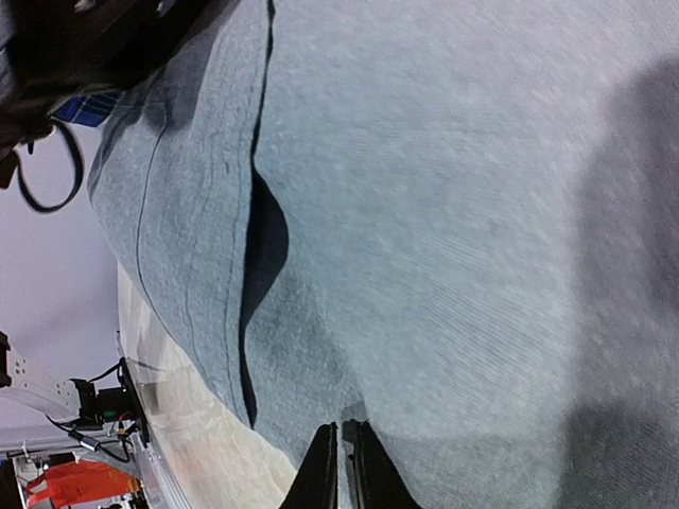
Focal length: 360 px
1. Which has the larger depth value, the surface at (543, 34) or the surface at (363, 329)?
the surface at (363, 329)
2. Which has the larger depth value, the surface at (397, 245) or the surface at (146, 453)?
the surface at (146, 453)
3. Which has the larger depth value, the surface at (396, 461) or the surface at (546, 235)?
the surface at (396, 461)
4. how far away is the surface at (482, 202) from the camera in this shot
approximately 7.8 cm
5. Between the surface at (397, 245) and the surface at (363, 329), what's the distance?
approximately 2.7 cm
6. Any idea how far the surface at (546, 235) is from the surface at (146, 453)?
approximately 70.3 cm
7. Judging from the image, how far is the surface at (543, 34) from the surface at (396, 461)?
approximately 12.0 cm
